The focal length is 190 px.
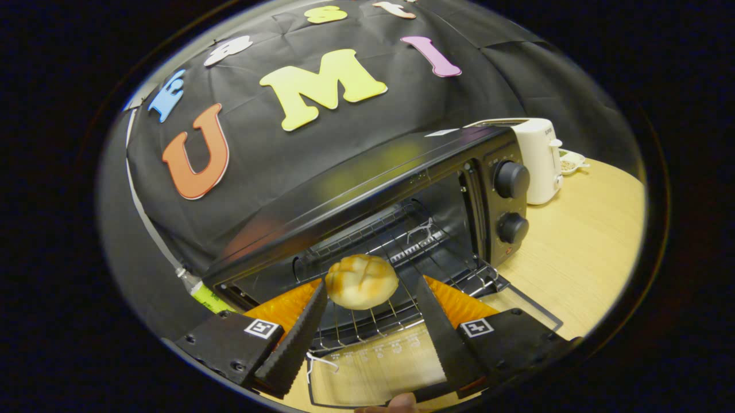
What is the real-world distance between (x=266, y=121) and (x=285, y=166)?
173 mm

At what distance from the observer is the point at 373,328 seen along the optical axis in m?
0.179

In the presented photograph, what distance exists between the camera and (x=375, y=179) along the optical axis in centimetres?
13.0

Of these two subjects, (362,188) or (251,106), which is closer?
(362,188)

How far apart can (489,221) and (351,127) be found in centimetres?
44.5

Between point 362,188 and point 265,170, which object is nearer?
point 362,188

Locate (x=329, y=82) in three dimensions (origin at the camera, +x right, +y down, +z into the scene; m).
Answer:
(-0.130, -0.452, 0.418)

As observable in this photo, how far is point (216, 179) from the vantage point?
0.402 metres

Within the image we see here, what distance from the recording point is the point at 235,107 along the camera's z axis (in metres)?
0.371

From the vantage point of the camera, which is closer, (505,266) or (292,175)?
(505,266)

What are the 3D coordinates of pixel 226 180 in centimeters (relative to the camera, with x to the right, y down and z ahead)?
(-42.1, -11.2, 41.2)

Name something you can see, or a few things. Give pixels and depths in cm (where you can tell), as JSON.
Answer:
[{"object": "round golden bun", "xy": [362, 282]}, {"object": "small dish", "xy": [571, 161]}, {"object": "wire rack", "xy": [401, 240]}, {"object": "wooden table", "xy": [580, 246]}, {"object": "black toaster oven", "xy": [367, 190], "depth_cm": 11.4}, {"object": "white toaster", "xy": [537, 161]}]

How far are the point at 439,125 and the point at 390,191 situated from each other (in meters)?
0.537

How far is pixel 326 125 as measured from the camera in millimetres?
444

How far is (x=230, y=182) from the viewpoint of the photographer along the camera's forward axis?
1.367 ft

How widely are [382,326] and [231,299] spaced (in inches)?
6.40

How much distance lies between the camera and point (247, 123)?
39.4 centimetres

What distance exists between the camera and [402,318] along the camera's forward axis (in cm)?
18.1
